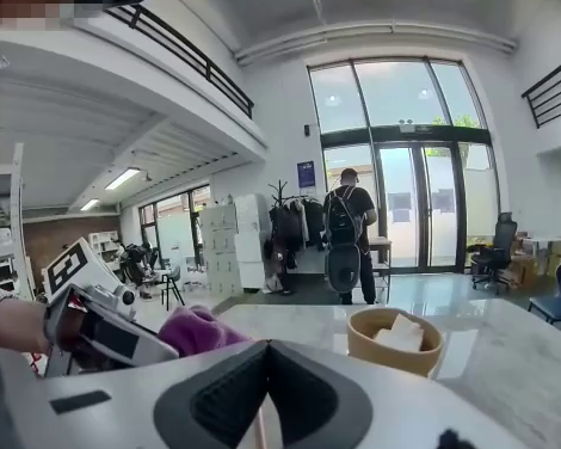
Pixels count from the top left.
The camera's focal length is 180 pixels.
Prompt: how far away is the surface at <224, 265> from the camera in this shot
Options: 5.66 m | 9.55 m | 1.99 m | 3.36 m
Response: 3.36 m

Prompt: From this vantage point, how far off is the surface at <290, 254>?
Options: 5.58 m | 24.26 m | 11.64 m | 2.68 m
Response: 2.68 m

Prompt: is the surface at <112, 197> nearer to camera compared to the surface at <234, 118>
Options: No | Yes
Response: No

Prompt: Relative to the camera, is the surface at <363, 167> nearer than the surface at <394, 321>?
Options: No | Yes
Response: No

Prompt: In this picture, how far from the camera is the surface at <266, 253>?
Options: 1.55 m | 3.07 m
Response: 3.07 m

Prompt: Roughly how far is the surface at <224, 265> from the surface at <266, 253> in the actual scene?
Options: 1.70 m | 0.95 m
Response: 0.95 m

